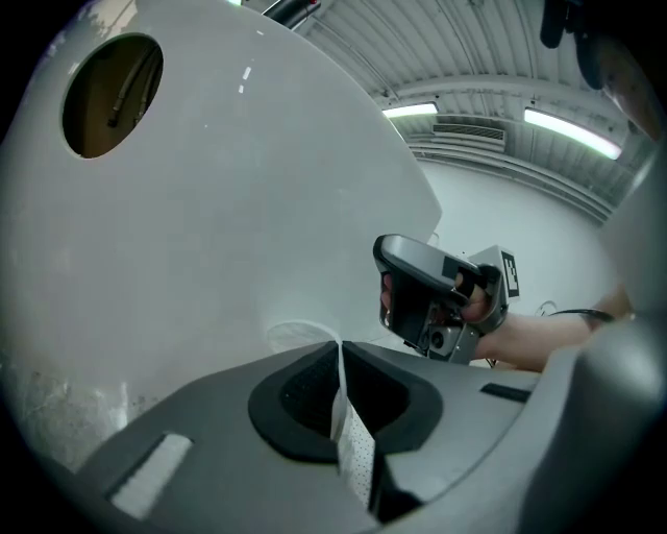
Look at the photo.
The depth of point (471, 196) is 213 cm.
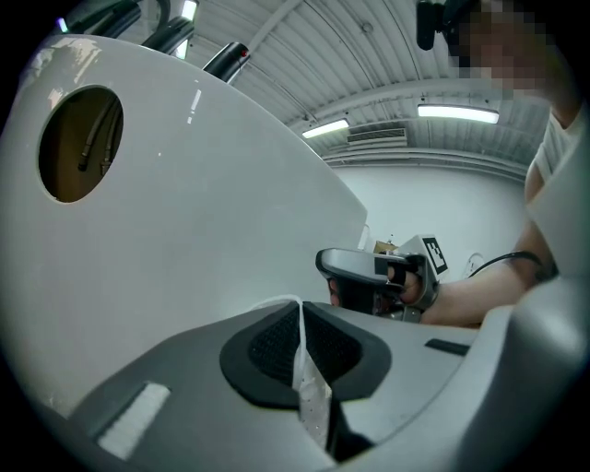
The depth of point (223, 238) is 15 cm.
